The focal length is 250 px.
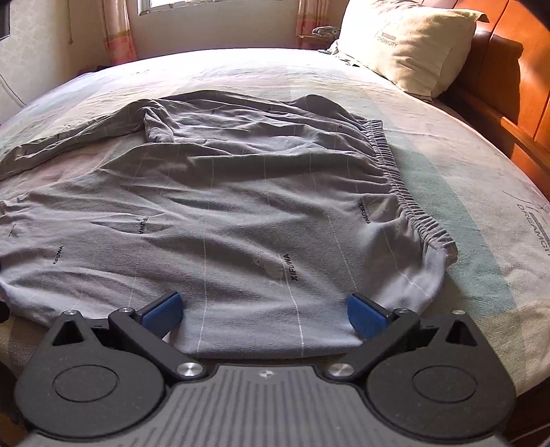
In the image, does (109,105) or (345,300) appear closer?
(345,300)

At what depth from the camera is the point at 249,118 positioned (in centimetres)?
32.3

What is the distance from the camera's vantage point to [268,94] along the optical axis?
0.424 meters

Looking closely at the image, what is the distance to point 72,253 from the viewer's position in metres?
0.166

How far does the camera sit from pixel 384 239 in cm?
17.1

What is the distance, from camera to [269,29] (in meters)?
1.821

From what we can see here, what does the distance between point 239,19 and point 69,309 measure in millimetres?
2630

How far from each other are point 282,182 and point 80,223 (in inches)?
7.32

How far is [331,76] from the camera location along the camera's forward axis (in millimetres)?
588

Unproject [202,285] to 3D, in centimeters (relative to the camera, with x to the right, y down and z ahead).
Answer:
(-4.0, 3.1, 15.7)

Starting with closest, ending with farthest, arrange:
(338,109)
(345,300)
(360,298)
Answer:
1. (360,298)
2. (345,300)
3. (338,109)

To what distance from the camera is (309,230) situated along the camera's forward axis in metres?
0.182

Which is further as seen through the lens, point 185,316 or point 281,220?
point 281,220

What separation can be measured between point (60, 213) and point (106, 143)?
16.0cm

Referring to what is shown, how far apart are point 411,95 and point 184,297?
744 mm

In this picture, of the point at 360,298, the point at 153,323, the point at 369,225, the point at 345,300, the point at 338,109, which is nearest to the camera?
the point at 153,323

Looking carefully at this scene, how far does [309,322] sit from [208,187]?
142mm

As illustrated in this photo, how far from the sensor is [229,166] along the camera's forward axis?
0.740 feet

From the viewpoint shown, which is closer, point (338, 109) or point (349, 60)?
point (338, 109)

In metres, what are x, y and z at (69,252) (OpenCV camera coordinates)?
(-0.163, 0.013, 0.167)

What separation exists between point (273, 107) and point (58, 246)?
0.334 m

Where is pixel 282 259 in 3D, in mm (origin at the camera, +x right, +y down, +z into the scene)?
(11, 15, 171)

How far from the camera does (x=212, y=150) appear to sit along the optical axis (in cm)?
23.9
